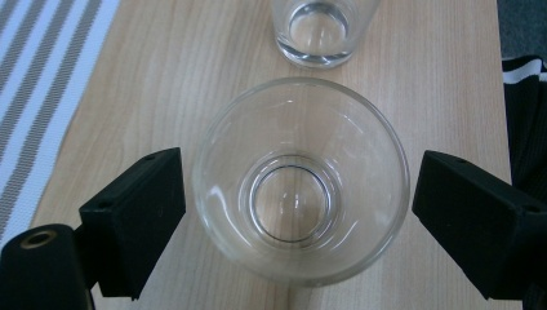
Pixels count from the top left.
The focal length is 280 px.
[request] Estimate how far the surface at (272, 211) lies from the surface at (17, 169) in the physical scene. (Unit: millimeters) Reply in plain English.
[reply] Going straight from the surface at (17, 169) to the surface at (272, 211) covers 173 millimeters.
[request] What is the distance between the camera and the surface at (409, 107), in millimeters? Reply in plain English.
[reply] The distance between the camera and the surface at (409, 107) comes out to 192 millimeters.
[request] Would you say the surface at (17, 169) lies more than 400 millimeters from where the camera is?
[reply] no
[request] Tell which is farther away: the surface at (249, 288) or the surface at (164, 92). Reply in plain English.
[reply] As for the surface at (249, 288) and the surface at (164, 92), the farther away is the surface at (164, 92).
